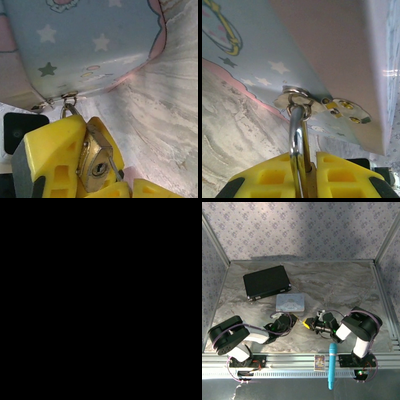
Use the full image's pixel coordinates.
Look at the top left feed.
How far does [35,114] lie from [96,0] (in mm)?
161

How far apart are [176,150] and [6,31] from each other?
0.308 feet

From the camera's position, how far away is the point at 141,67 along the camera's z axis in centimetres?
12.4

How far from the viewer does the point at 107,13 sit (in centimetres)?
8.6

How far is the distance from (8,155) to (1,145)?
0.034ft

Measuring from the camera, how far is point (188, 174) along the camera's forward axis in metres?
0.107

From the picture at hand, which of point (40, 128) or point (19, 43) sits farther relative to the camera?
point (40, 128)

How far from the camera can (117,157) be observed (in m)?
0.137

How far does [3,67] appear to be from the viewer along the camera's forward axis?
0.084 meters

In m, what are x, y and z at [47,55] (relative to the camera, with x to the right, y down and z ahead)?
(-0.018, -0.016, 0.084)

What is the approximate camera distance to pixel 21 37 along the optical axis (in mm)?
82

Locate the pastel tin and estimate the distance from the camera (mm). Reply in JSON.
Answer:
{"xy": [71, 35], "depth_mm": 84}

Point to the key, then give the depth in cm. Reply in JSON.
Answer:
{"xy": [114, 168], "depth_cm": 12.8}

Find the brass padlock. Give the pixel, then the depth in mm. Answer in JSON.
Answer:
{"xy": [94, 162], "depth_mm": 118}

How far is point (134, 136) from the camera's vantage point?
18.7cm

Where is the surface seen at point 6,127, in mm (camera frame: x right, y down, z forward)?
(-79, 25, 203)

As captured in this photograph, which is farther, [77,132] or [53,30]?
[77,132]

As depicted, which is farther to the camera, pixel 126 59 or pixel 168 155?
pixel 168 155

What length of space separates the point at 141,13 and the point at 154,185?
6.8 centimetres

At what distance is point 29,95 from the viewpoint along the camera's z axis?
0.106 meters
